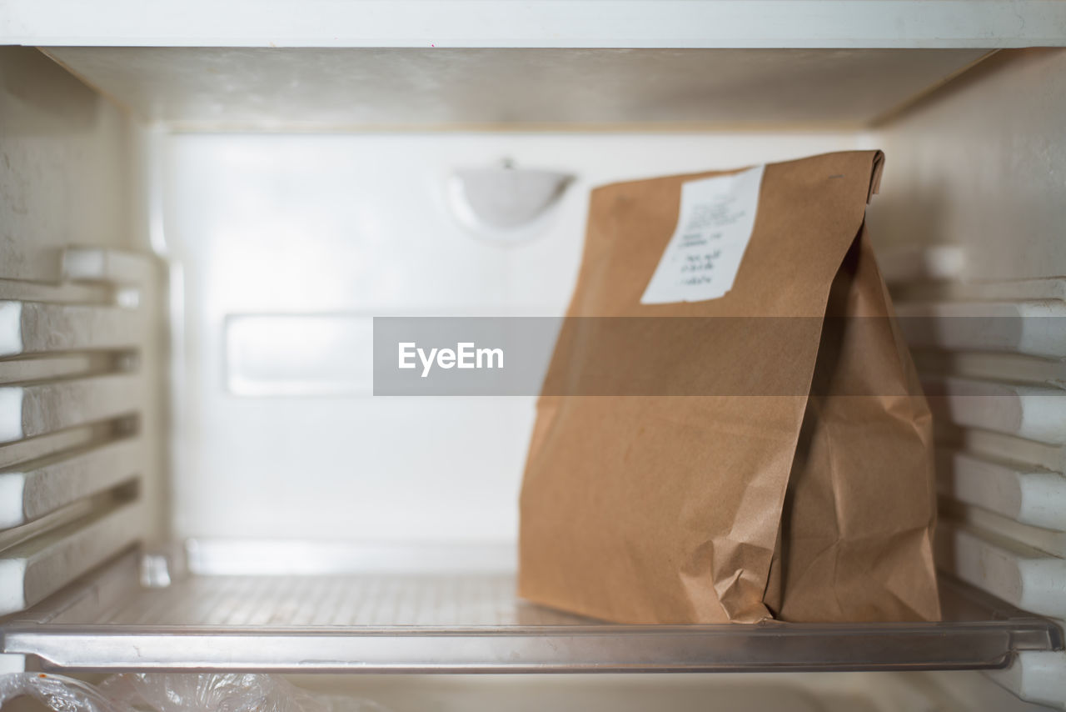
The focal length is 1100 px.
the brown paper bag near <749, 427> breadth ... 0.188 m
length (the white label sticker near <707, 239>) ... 0.086 m
the white dome light cover near <505, 200> overall length ... 0.071 m
the white dome light cover near <505, 200> distance from lens ... 0.664 m
depth at the white label sticker near <707, 239> ... 0.575 m
